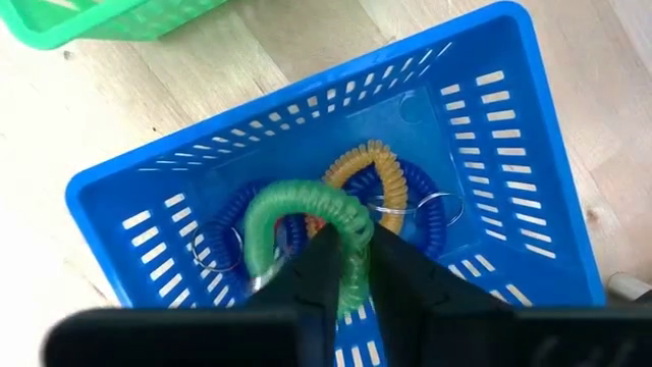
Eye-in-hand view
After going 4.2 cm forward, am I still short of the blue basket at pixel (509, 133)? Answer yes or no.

No

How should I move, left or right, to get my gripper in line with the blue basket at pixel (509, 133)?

Right

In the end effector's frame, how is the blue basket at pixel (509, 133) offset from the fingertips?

Right: 5.8 cm; up: 3.0 cm; forward: 2.4 cm

